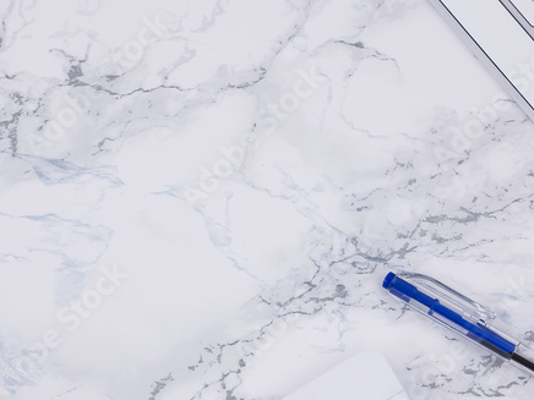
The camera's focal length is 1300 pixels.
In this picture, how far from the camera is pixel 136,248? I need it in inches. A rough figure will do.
The depth is 19 inches.
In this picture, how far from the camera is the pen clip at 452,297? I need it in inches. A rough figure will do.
The depth is 19 inches.
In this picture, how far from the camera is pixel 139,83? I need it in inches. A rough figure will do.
The depth is 19 inches.
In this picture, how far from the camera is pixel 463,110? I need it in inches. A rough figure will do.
The depth is 19 inches.
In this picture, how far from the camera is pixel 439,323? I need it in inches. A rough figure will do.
The depth is 19 inches.
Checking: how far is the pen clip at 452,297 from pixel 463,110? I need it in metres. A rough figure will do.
Roughly 0.07 metres in a straight line.
